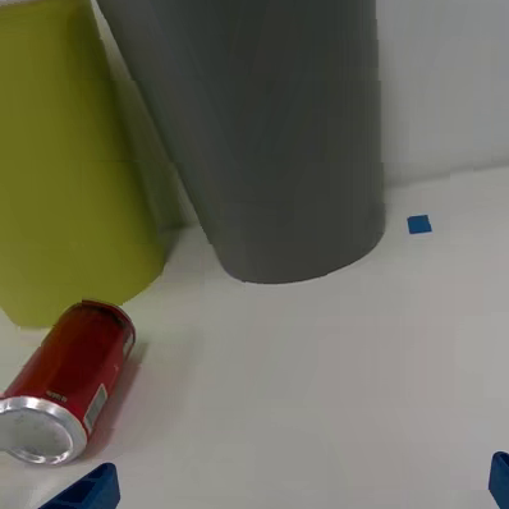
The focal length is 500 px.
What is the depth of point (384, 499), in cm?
22.8
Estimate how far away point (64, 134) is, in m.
0.36
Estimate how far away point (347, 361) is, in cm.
31.4
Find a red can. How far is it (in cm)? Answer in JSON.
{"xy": [65, 384], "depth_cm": 28.0}
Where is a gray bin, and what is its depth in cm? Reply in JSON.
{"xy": [269, 110], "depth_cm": 32.5}
